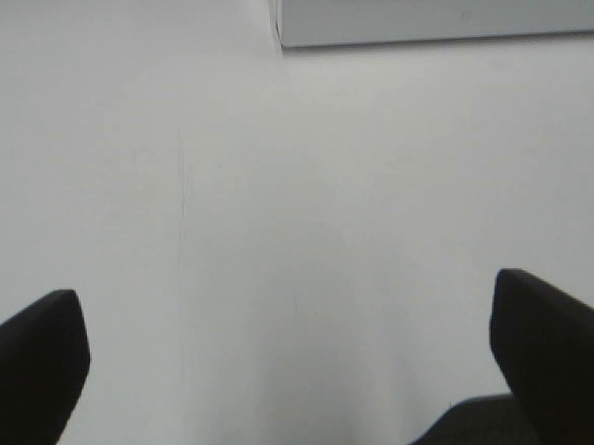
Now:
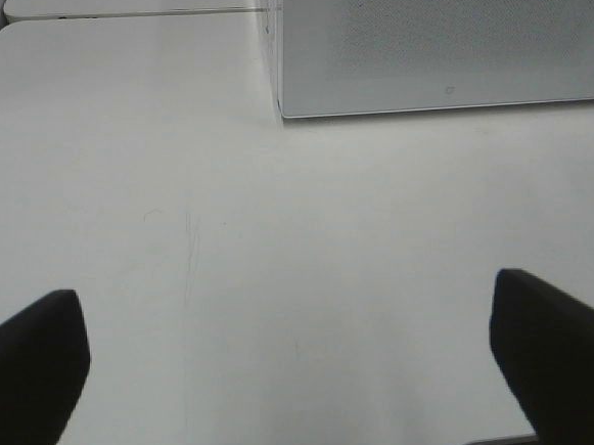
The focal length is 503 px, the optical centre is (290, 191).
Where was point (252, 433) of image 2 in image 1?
[246, 385]
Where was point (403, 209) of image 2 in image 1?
[410, 151]
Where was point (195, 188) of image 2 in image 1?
[187, 124]
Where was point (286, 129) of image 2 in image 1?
[286, 59]
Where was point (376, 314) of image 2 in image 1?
[378, 264]
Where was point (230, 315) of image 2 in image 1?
[224, 263]
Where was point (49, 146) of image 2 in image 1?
[26, 73]
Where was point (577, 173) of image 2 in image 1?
out of view
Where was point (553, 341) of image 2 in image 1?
on the gripper
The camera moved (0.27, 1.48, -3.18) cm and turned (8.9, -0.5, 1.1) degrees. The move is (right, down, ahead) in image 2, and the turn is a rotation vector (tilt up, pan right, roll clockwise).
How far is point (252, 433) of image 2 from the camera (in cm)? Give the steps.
Same point in image 1: (246, 385)
Lens distortion: small
With the camera's turn undone = (246, 385) rotated by (-8.9, 0.5, -1.1) degrees = (252, 482)
Disparity in y = 482 − 433 = 49 px
Pixels from centre = 482 − 191 = 291 px
Depth = (focal length × move down − pixels from centre × move ahead) ÷ disparity = (503 × 1.48 − 291 × (-3.18)) ÷ 49 = (744.44 − (-925.38)) ÷ 49 = 1669.82 ÷ 49 = 34.1 cm
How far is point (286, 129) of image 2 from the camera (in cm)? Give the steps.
Same point in image 1: (286, 59)
Lens distortion: small
With the camera's turn undone = (286, 59) rotated by (-8.9, 0.5, -1.1) degrees = (289, 140)
Disparity in y = 140 − 129 = 11 px
Pixels from centre = 140 − 191 = -51 px
Depth = (focal length × move down − pixels from centre × move ahead) ÷ disparity = (503 × 1.48 − (-51) × (-3.18)) ÷ 11 = (744.44 − 162.18) ÷ 11 = 582.26 ÷ 11 = 52.9 cm
